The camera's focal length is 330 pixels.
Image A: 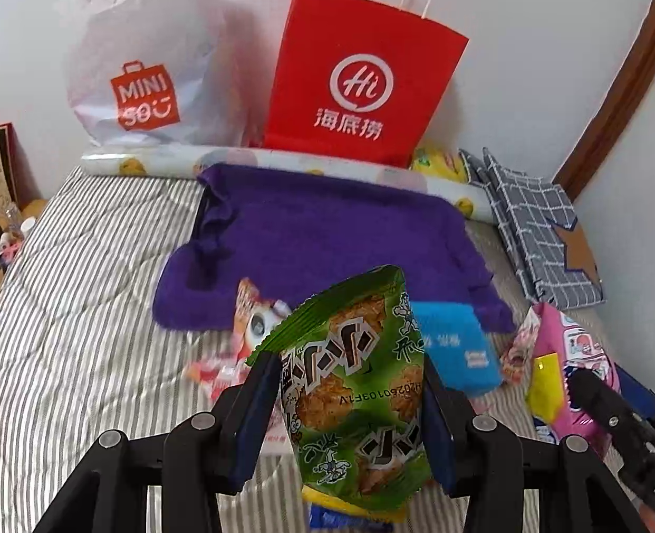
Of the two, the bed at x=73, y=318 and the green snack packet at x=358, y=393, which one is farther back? It's the bed.
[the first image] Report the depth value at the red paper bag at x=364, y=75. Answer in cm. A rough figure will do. Maybe 37 cm.
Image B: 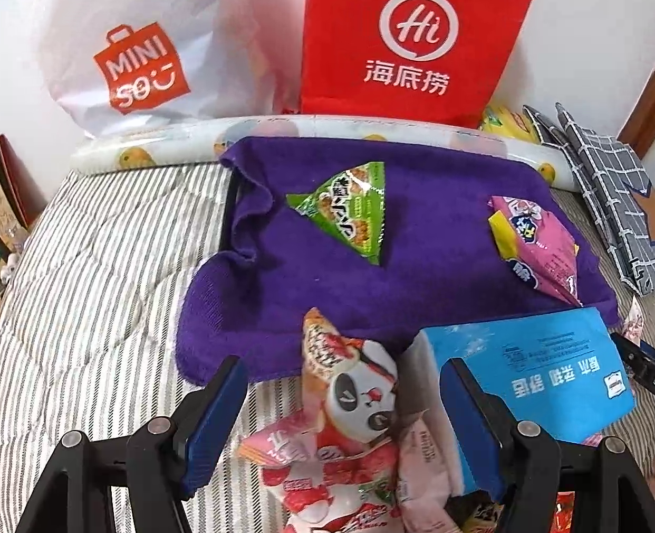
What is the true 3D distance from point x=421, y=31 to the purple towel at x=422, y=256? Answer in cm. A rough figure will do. Roughly 24 cm in a straight line.
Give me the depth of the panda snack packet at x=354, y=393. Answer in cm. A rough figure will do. Approximately 13 cm.
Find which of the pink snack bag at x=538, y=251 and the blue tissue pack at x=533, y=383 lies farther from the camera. The farther one is the pink snack bag.
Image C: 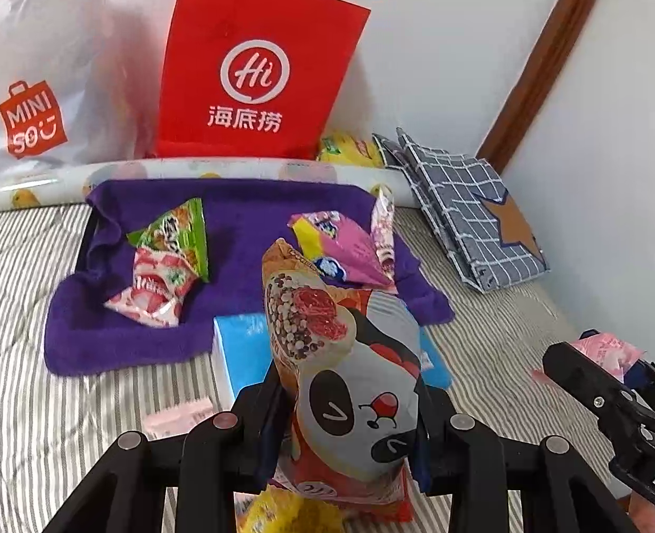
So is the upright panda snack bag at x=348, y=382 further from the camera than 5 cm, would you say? yes
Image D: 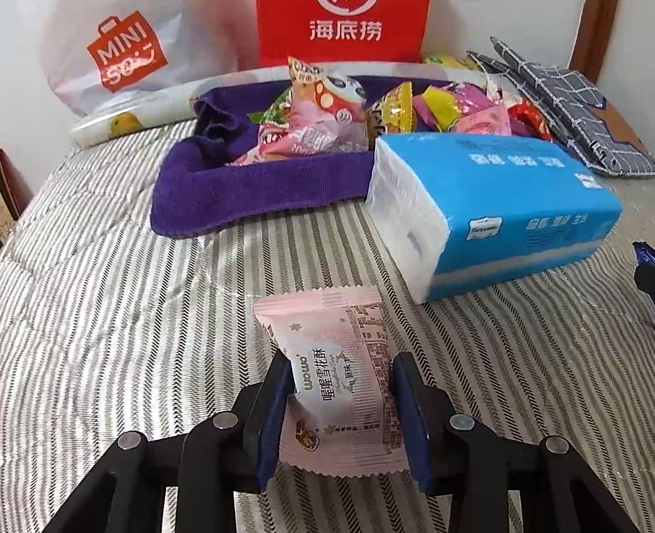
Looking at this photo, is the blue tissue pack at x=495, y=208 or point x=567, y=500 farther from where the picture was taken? The blue tissue pack at x=495, y=208 lies farther out.
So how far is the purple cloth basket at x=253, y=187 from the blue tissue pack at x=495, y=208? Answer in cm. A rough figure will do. The distance is about 14 cm.
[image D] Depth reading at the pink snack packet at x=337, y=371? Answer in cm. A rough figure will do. The camera is 10 cm from the pink snack packet at x=337, y=371.
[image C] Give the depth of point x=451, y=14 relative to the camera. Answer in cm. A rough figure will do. Maybe 42 cm.
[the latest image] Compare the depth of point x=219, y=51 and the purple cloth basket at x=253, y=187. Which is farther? Point x=219, y=51 is the more distant one.
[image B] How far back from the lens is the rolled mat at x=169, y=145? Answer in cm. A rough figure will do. Its depth is about 28 cm.
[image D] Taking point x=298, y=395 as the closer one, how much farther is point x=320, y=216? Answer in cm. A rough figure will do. Just about 11 cm.
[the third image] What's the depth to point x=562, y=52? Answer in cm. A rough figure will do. Depth: 45 cm.
